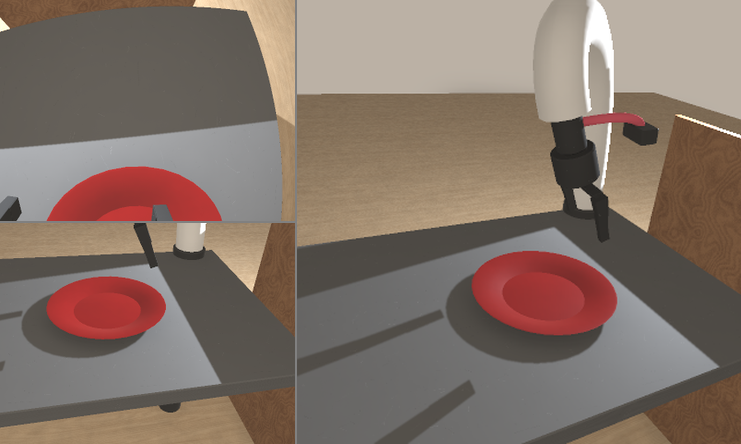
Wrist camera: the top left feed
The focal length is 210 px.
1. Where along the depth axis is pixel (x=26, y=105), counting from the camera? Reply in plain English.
Seen from the camera, pixel (x=26, y=105) lies at a depth of 0.240 meters.
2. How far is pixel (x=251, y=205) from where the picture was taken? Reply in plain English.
Relative to the camera, pixel (x=251, y=205) sits at a depth of 0.249 meters.
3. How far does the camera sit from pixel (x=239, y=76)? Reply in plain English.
The distance from the camera to pixel (x=239, y=76) comes out to 0.281 meters.
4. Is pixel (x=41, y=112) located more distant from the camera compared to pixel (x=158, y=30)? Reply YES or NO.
NO
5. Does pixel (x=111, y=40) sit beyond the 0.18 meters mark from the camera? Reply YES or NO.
YES
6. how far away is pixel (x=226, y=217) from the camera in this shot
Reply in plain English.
Pixel (x=226, y=217) appears at a camera distance of 0.243 meters.
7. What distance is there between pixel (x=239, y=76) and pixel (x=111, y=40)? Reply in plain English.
The vector from pixel (x=239, y=76) to pixel (x=111, y=40) has a length of 0.184 meters.
